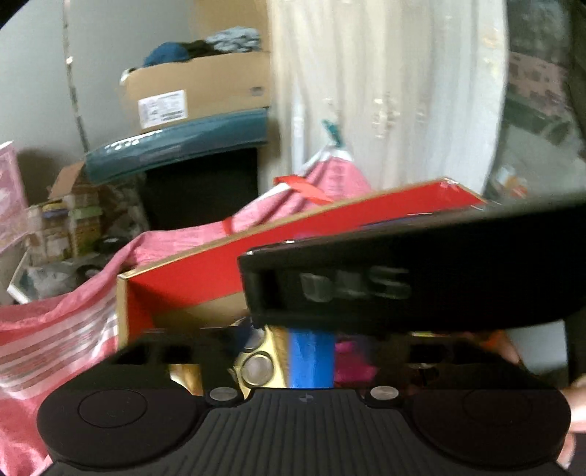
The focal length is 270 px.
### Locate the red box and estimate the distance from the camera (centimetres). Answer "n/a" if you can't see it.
(219, 271), 30 cm

